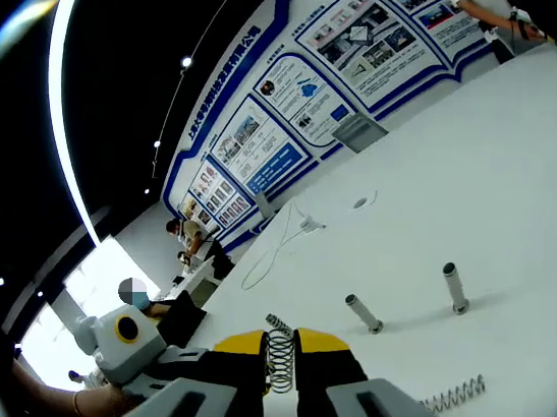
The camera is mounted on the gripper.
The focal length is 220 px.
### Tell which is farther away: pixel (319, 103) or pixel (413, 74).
pixel (319, 103)

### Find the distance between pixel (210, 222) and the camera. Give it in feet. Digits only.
13.6

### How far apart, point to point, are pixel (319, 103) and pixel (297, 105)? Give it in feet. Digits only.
0.8

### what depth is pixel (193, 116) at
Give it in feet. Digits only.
9.2

